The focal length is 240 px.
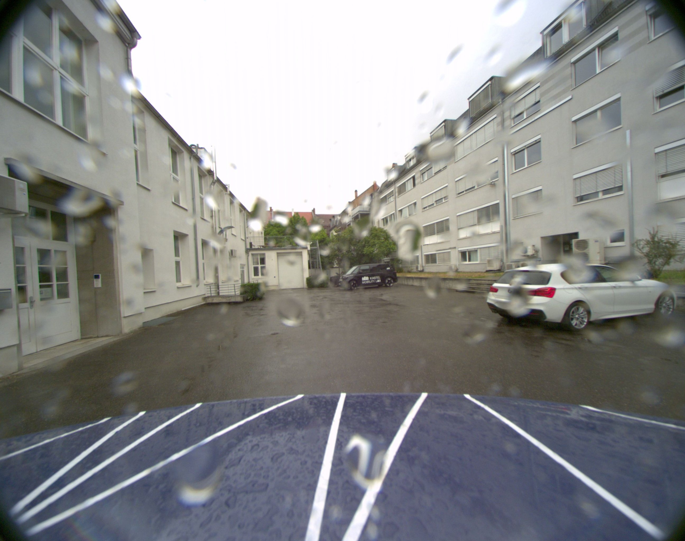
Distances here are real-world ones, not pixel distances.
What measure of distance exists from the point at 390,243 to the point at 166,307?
78.9ft

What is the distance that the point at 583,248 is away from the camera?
478 inches

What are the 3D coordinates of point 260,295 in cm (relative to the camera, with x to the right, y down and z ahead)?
(-468, 126, 1349)

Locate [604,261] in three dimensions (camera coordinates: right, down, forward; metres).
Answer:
(12.74, -0.57, 11.77)

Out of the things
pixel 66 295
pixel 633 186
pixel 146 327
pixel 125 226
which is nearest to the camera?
pixel 66 295

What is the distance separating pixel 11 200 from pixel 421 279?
17661 millimetres

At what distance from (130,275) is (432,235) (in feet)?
85.0

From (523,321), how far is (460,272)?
16270mm

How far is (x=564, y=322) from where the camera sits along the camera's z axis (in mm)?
4876

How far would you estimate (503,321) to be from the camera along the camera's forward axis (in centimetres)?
535

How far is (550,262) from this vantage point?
14.8 meters

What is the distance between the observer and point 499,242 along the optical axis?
17.4 m

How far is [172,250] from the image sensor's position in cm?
995

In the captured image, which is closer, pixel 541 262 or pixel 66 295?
pixel 66 295

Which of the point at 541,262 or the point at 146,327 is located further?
the point at 541,262

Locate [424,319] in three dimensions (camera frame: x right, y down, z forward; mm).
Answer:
(2518, 1447, 7567)

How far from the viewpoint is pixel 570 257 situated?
14663 mm

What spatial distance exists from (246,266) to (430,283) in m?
16.4

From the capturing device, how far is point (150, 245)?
28.0ft

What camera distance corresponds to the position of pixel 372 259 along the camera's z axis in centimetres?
3280

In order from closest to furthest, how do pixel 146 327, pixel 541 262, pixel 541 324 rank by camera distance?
1. pixel 541 324
2. pixel 146 327
3. pixel 541 262

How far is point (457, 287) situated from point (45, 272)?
15942 mm
